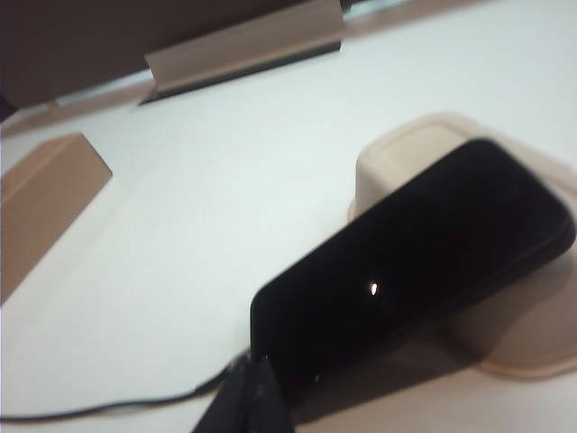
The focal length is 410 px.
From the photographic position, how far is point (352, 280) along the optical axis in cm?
20.6

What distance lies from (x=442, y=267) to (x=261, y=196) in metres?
0.229

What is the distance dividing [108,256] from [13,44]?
27.20 inches

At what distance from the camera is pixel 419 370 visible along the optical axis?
0.211 meters

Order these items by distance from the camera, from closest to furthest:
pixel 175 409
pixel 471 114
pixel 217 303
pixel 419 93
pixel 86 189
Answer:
pixel 175 409
pixel 217 303
pixel 471 114
pixel 419 93
pixel 86 189

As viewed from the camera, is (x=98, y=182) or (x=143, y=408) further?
(x=98, y=182)

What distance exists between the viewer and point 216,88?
0.663 m

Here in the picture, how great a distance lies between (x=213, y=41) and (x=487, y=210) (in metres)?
0.654

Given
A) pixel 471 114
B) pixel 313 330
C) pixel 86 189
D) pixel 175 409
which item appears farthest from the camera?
pixel 86 189

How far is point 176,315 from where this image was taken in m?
0.300

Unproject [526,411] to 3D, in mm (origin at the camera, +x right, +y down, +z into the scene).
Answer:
(102, 86, 180)

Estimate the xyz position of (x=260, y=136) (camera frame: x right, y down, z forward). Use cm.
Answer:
(-3.9, -9.2, 48.0)

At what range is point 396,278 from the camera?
0.190 meters

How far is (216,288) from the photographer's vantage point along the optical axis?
30.8 cm

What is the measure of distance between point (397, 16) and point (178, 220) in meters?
0.477

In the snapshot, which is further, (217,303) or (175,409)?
(217,303)

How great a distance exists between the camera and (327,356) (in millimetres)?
191

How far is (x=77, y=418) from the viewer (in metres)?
0.260

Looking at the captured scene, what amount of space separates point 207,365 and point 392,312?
0.133 m

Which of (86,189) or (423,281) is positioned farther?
(86,189)

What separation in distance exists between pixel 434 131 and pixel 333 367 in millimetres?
171

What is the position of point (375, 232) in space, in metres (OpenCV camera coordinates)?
(0.043, 0.009, 0.215)

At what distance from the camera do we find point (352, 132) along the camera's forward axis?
416 mm
